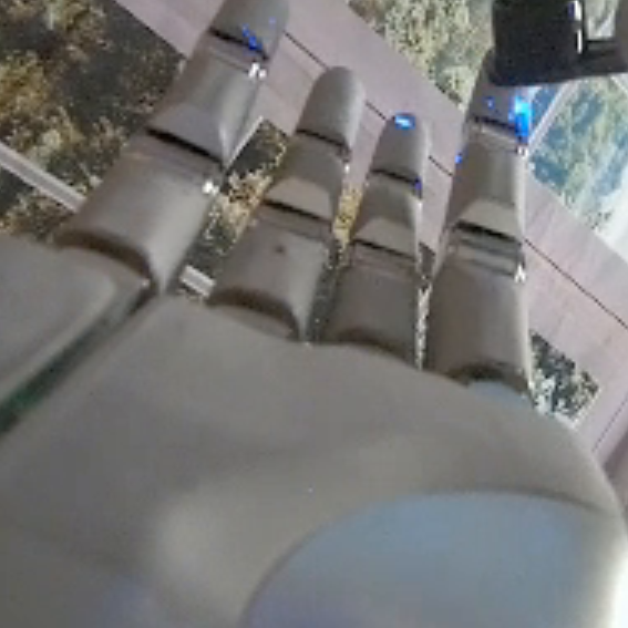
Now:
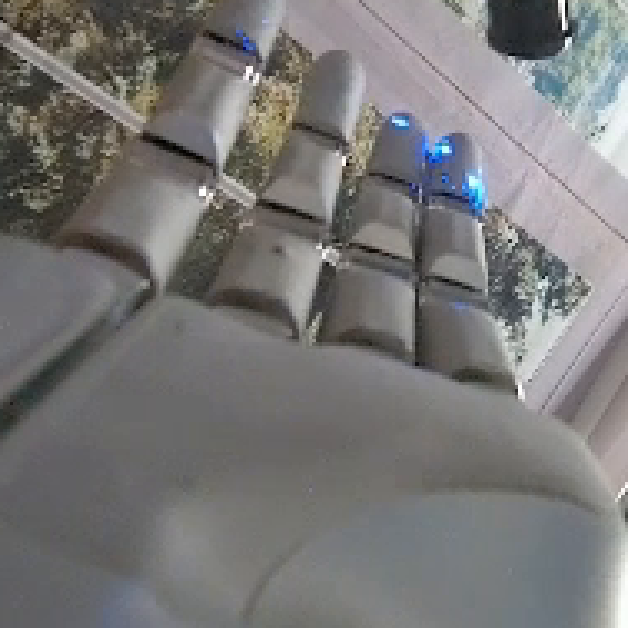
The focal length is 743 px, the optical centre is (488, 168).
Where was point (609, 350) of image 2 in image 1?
[622, 450]
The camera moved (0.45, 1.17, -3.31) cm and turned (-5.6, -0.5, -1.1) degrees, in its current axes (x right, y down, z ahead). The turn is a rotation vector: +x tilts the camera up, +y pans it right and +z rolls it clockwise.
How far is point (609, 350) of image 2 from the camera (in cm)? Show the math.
In image 1: (622, 450)
Lens distortion: small, but non-square pixels can throw off triangulation
Depth ~ 77.7 cm
